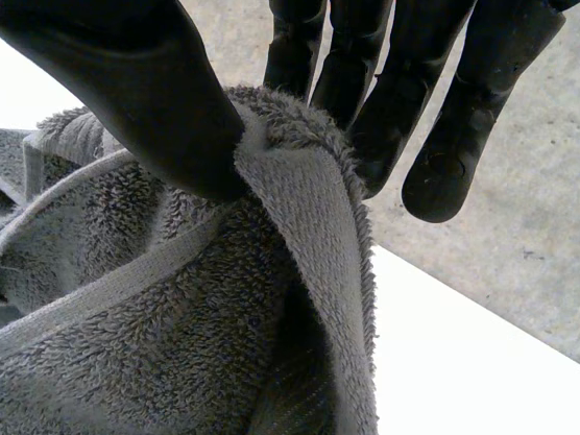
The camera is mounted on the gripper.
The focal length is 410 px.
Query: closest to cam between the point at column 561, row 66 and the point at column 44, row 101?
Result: the point at column 561, row 66
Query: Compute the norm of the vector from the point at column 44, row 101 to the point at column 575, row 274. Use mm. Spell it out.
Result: eight hundred fifty-eight millimetres
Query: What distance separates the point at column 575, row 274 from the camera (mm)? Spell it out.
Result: five hundred seventy millimetres
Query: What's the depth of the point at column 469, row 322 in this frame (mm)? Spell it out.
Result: five hundred seventy-four millimetres
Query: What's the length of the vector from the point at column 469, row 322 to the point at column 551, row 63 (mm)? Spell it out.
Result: three hundred seventy-nine millimetres
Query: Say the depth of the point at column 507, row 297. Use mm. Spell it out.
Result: six hundred sixteen millimetres
